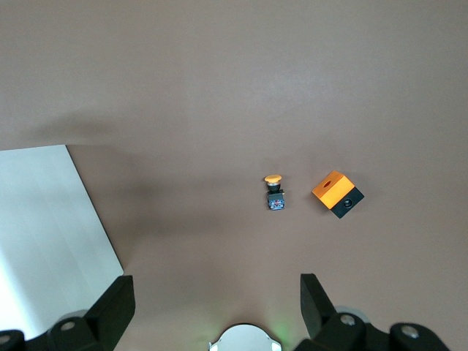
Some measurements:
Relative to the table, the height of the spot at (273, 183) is 1.0 in.
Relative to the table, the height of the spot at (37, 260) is 8.8 in.
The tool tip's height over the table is 19.8 in.
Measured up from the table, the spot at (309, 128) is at 0.0 in.
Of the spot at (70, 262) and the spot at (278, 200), the spot at (70, 262) is higher.
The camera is 25.7 in above the table.
